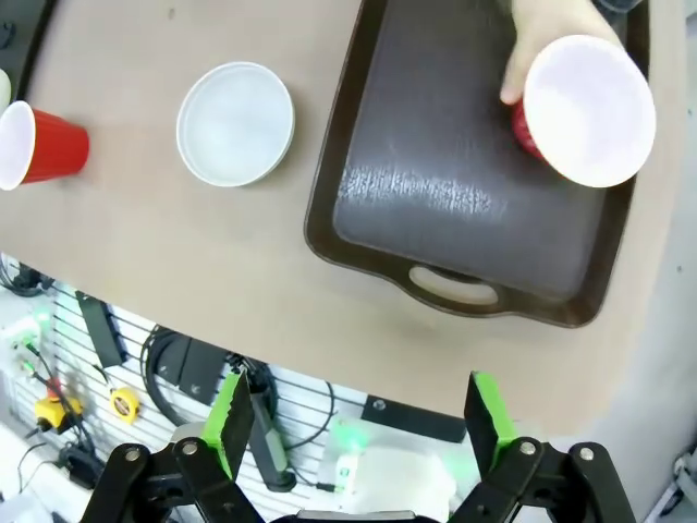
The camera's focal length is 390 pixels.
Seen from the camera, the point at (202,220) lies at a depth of 38.6 cm.
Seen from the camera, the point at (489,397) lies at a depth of 11.4 cm.
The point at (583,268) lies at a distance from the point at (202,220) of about 38.4 cm.
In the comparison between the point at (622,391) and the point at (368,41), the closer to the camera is the point at (368,41).
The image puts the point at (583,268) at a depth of 33.5 cm.
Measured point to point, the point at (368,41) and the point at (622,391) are 158.9 cm apart.
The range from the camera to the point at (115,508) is 6.6 cm.
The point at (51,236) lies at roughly 42.7 cm from the camera.
